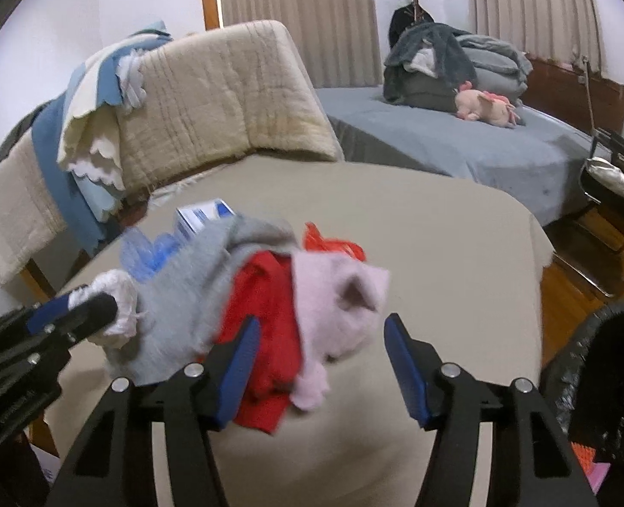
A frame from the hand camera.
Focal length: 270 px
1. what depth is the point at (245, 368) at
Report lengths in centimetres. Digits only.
9.4
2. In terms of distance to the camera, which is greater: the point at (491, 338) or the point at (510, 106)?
point at (510, 106)
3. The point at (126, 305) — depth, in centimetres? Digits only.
12.9
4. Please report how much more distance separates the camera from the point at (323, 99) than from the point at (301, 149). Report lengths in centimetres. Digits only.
93.1
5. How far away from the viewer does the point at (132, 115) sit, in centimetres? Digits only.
36.3
